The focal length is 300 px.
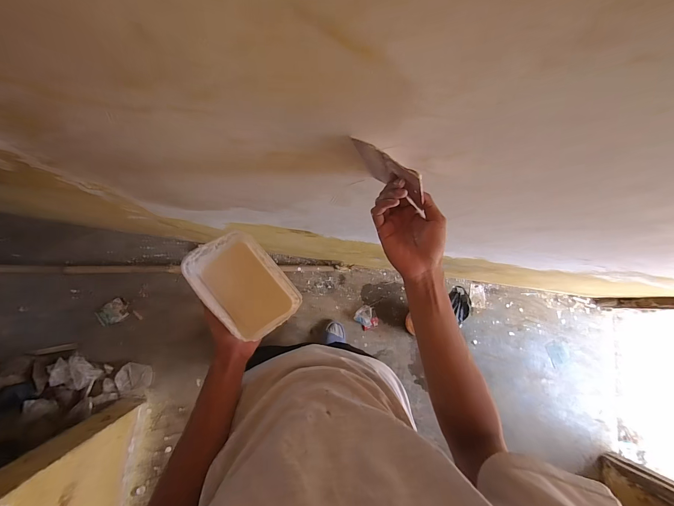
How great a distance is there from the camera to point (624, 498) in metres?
1.433

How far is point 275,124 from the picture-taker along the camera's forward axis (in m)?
0.360

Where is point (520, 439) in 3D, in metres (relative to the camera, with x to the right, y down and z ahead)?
(0.933, 0.946, 1.524)

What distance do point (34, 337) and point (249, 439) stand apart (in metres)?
1.478

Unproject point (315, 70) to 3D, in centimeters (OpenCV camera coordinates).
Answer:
(-1.9, -16.4, 27.0)

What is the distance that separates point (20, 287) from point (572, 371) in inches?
102.79

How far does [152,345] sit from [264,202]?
1.037 m

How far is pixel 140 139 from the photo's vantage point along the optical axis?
19.19 inches

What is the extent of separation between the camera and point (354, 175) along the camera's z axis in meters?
0.489

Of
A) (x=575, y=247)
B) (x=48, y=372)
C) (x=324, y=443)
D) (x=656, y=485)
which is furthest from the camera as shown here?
(x=656, y=485)

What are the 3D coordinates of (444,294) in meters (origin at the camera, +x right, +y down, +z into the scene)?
(0.148, 0.057, 0.414)

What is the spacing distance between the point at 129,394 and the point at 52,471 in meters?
0.497

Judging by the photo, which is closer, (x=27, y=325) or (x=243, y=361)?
(x=243, y=361)

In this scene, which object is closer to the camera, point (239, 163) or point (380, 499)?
point (380, 499)

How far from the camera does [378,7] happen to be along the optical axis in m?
0.212

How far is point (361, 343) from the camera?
1.458m

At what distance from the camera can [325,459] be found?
310 millimetres

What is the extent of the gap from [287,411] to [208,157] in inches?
16.36

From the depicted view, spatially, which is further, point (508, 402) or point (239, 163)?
point (508, 402)

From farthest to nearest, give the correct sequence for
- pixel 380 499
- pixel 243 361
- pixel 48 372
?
pixel 48 372, pixel 243 361, pixel 380 499

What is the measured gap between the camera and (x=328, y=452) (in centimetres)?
32.1

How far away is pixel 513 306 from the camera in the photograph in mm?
1559

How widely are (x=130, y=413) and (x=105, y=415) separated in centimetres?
9.1
